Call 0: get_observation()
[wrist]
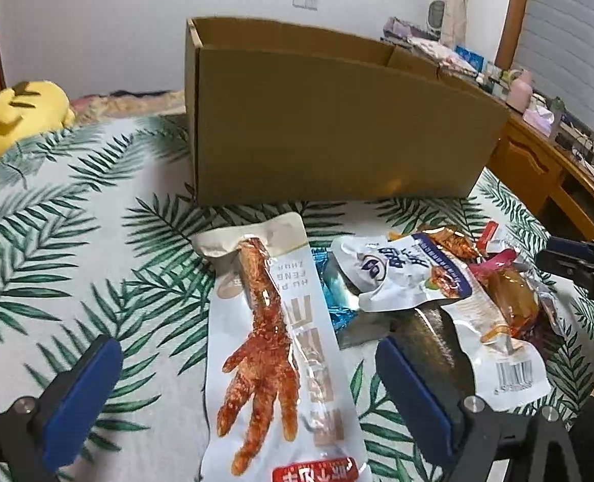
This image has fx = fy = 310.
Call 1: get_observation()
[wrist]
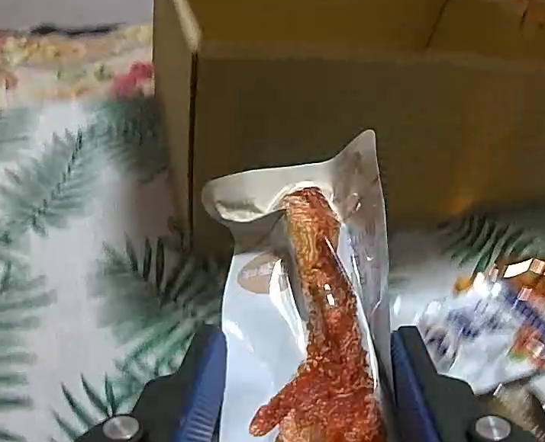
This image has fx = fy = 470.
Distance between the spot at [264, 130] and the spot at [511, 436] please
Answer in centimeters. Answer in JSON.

{"estimate_cm": 16.5}

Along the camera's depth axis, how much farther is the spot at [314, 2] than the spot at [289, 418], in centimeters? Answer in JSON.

{"estimate_cm": 28.9}

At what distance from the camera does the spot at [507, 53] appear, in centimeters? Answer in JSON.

{"estimate_cm": 37.2}

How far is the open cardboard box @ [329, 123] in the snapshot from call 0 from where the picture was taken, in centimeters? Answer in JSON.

{"estimate_cm": 21.1}

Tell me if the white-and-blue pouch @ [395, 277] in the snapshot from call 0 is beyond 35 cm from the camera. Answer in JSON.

{"estimate": false}

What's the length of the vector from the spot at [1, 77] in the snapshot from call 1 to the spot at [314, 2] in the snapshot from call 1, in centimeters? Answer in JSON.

{"estimate_cm": 82.4}

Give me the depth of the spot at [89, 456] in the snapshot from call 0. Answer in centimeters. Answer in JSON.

{"estimate_cm": 9.5}

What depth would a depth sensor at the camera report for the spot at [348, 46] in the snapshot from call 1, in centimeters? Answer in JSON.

{"estimate_cm": 44.4}

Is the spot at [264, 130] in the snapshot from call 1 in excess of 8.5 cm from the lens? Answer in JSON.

{"estimate": true}

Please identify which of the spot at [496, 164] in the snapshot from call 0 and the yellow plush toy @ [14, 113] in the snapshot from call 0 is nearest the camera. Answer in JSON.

{"estimate": "yellow plush toy @ [14, 113] in the snapshot from call 0"}

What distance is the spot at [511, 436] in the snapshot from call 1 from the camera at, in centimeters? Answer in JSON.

{"estimate_cm": 6.9}

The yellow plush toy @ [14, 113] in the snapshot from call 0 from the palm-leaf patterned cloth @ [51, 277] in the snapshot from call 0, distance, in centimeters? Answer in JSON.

{"estimate_cm": 75.3}

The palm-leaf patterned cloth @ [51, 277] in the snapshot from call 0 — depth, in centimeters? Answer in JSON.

{"estimate_cm": 15.7}

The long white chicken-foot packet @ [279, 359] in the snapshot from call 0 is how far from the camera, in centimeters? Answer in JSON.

{"estimate_cm": 14.1}

